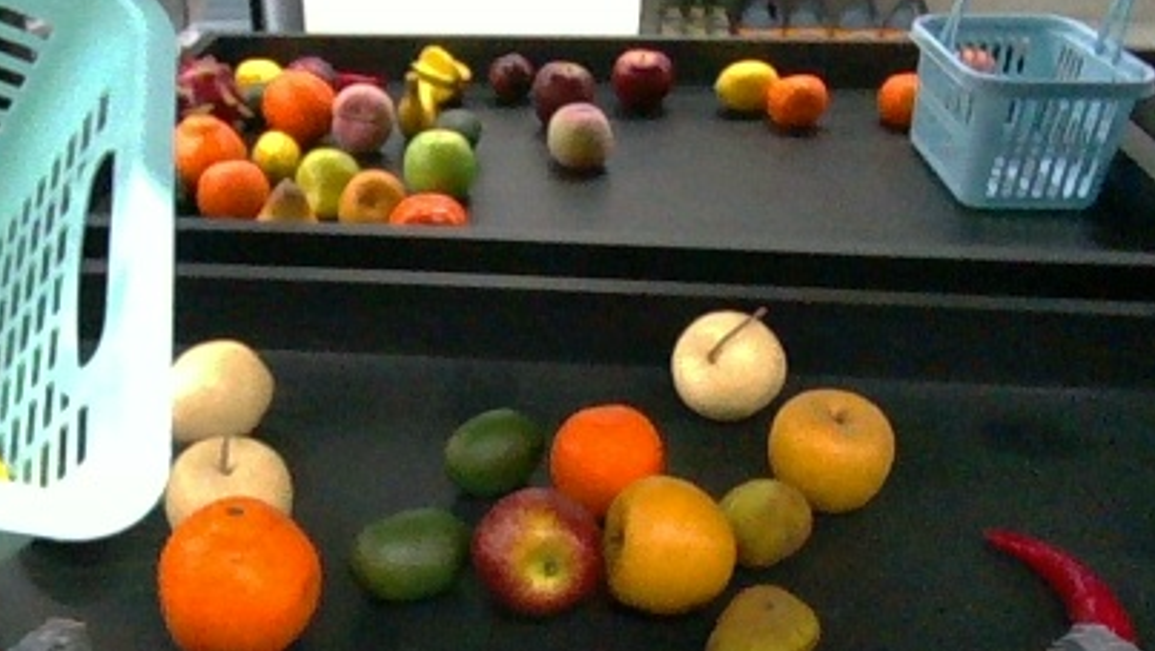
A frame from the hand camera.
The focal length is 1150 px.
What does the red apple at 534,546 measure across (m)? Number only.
0.080
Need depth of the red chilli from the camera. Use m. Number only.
0.698
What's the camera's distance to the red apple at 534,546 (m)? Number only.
0.704
